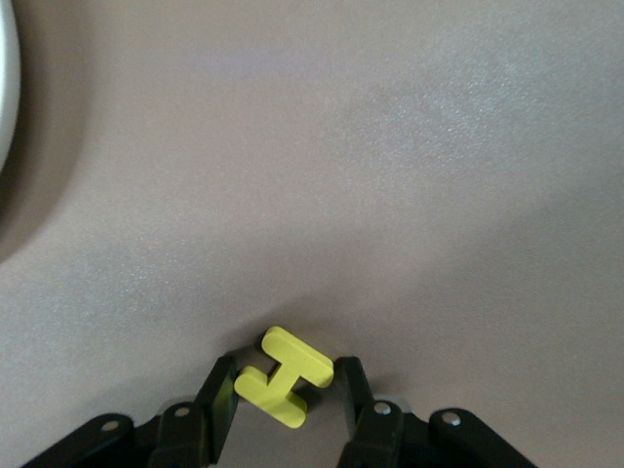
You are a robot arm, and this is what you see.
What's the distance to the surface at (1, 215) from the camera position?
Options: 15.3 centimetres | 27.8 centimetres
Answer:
15.3 centimetres
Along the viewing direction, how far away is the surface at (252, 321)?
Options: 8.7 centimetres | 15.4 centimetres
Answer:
15.4 centimetres
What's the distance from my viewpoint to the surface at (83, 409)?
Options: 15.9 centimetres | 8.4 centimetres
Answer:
15.9 centimetres
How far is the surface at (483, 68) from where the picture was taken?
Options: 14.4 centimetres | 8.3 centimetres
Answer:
14.4 centimetres
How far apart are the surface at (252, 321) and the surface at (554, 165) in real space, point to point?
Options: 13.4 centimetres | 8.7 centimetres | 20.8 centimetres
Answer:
13.4 centimetres
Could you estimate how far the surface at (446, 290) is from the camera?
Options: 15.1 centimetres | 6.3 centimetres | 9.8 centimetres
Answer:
15.1 centimetres
